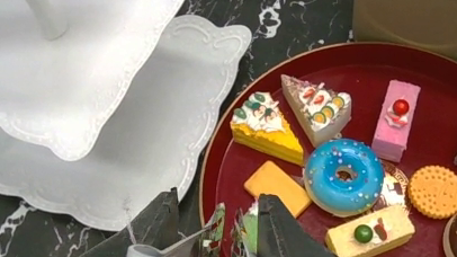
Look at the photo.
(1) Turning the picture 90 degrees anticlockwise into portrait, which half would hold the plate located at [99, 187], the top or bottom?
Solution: bottom
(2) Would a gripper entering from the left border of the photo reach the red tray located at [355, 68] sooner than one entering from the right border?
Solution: no
